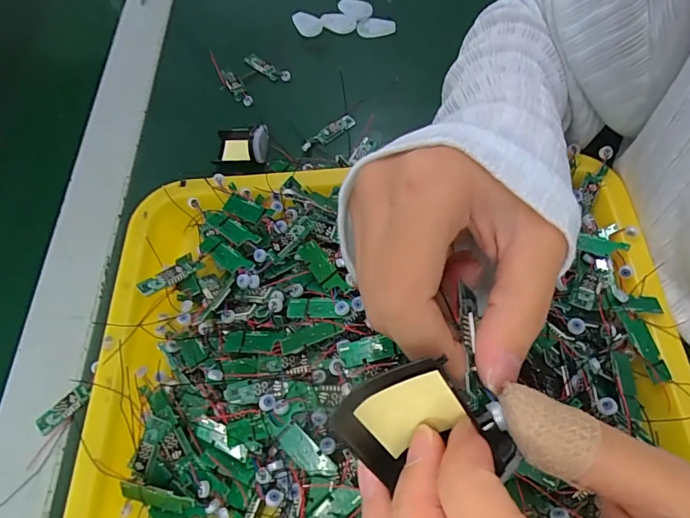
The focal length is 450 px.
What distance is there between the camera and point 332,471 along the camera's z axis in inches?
8.67

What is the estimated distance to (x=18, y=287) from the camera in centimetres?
170.4

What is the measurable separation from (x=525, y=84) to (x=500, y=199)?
90mm

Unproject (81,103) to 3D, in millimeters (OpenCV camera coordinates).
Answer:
(-817, -481, 1476)

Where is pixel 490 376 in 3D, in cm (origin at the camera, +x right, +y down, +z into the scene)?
(4.1, 3.3, 12.4)

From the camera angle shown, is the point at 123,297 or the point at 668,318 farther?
the point at 123,297

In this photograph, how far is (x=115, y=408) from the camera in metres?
0.26

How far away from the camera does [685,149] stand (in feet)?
0.74

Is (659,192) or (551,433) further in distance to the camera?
(659,192)

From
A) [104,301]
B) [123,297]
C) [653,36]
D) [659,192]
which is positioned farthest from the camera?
[104,301]

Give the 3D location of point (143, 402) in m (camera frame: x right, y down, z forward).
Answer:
(-0.116, 0.083, 0.263)

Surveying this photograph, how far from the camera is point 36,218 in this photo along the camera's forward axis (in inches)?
66.40

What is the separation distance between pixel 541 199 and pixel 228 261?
0.669 feet

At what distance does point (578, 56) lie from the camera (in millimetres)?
252

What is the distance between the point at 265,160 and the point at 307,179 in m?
0.06

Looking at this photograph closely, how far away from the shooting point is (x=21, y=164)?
1521 millimetres

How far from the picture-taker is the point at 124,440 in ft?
0.85

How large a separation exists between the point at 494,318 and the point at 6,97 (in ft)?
5.58

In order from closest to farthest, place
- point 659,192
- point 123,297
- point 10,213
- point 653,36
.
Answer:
point 653,36
point 659,192
point 123,297
point 10,213

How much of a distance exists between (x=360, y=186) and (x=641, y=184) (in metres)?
0.21

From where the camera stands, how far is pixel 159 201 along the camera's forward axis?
1.054ft

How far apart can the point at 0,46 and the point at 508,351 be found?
1636 millimetres

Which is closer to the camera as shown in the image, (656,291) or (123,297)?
(656,291)
